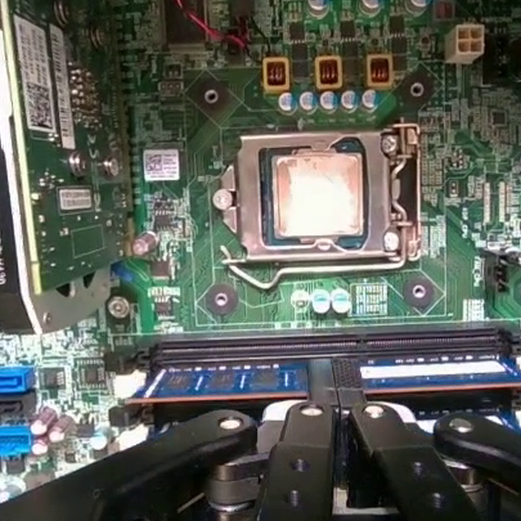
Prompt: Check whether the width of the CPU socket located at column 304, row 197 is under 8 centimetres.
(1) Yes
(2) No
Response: 1

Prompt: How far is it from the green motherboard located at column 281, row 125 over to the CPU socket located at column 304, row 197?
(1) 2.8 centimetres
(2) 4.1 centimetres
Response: 1

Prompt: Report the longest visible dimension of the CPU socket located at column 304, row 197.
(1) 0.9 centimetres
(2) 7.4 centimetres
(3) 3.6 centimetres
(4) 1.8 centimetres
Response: 2

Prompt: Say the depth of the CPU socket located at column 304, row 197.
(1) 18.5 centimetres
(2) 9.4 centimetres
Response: 1

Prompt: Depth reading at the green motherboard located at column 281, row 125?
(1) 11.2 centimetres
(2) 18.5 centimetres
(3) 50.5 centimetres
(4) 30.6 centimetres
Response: 2

